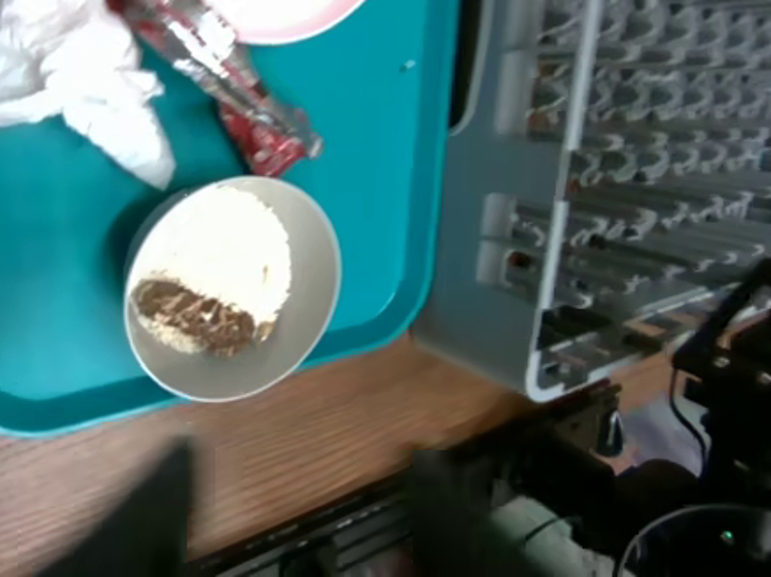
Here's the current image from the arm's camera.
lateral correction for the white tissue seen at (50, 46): left
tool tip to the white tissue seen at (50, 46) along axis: 15.7 cm
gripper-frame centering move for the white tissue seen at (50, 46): left: 9.4 cm and up: 5.0 cm
